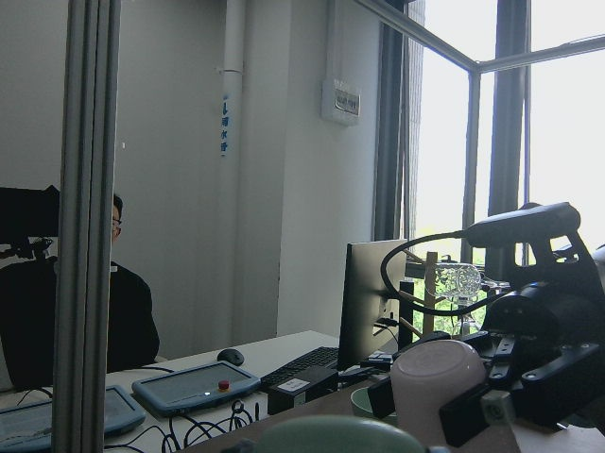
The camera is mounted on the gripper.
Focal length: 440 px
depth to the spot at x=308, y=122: 9ft
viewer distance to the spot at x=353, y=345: 4ft
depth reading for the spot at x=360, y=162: 10ft
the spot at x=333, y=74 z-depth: 9ft
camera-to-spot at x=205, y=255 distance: 9ft
